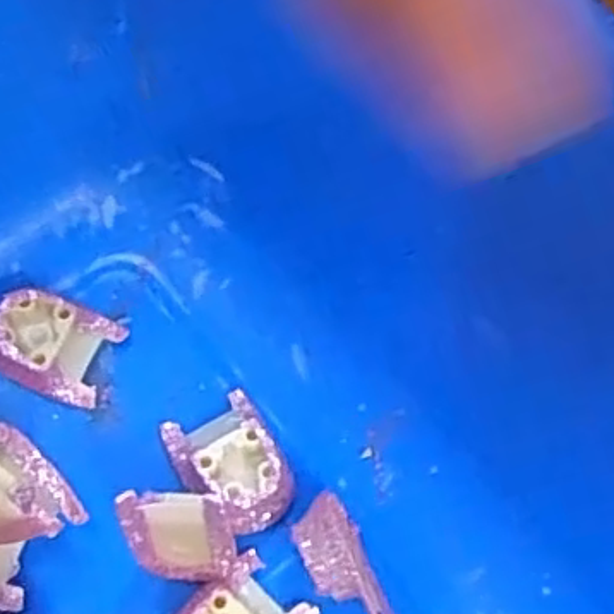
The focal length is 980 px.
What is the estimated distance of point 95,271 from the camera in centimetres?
41.9

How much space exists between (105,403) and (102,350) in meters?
0.02

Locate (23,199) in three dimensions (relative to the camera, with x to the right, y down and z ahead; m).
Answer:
(-0.116, -0.044, 0.398)

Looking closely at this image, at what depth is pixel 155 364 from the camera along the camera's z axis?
40.6cm

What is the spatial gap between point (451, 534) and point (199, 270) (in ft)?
0.50

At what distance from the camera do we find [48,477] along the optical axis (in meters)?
0.37

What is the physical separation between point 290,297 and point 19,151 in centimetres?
12.4

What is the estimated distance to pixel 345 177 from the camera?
0.39 meters

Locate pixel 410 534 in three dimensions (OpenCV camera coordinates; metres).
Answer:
(0.042, 0.091, 0.389)

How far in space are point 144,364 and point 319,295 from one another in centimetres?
7.9

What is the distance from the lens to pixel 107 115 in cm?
39.5

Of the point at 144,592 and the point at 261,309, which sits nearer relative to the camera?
the point at 144,592

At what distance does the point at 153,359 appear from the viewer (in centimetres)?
40.7

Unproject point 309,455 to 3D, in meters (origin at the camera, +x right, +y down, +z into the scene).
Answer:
(0.001, 0.061, 0.401)

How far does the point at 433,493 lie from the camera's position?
1.281ft

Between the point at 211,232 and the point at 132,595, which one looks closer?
the point at 132,595

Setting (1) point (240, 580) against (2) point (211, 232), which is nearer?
(1) point (240, 580)

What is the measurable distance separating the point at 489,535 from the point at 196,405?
0.424 ft

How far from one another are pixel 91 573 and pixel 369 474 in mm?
117

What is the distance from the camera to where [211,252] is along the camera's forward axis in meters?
0.42

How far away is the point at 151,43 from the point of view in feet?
1.23
